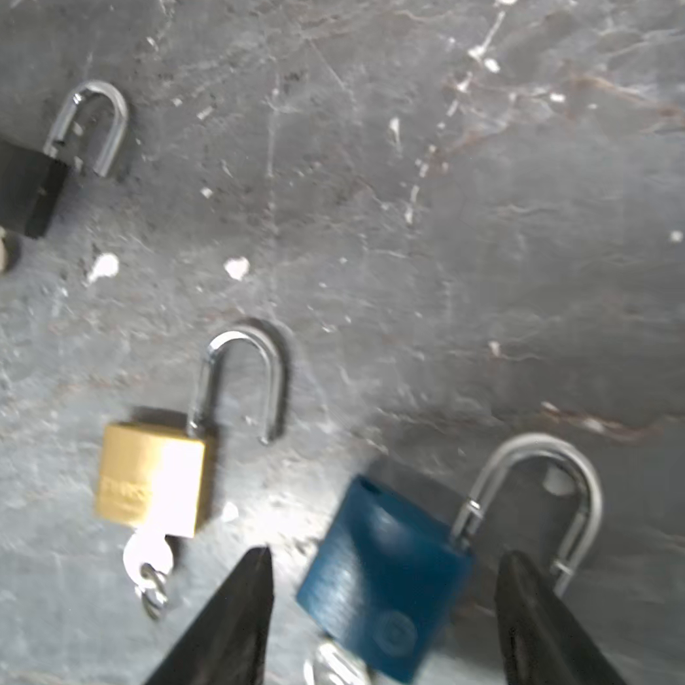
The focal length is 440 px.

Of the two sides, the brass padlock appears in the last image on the left.
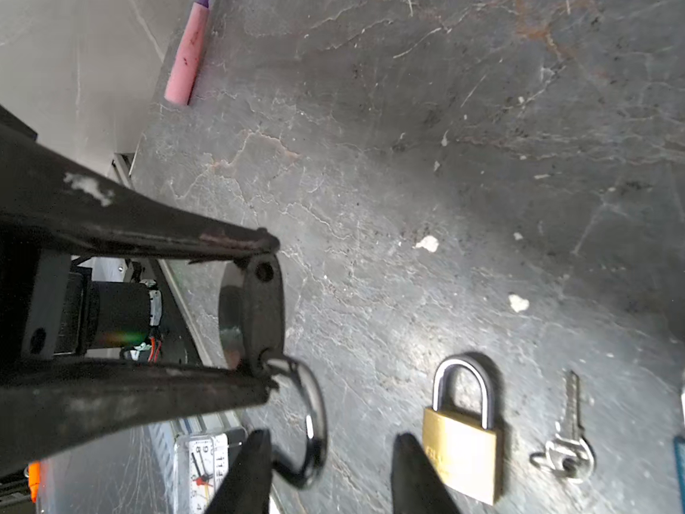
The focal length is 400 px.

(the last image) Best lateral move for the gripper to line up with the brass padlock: right.
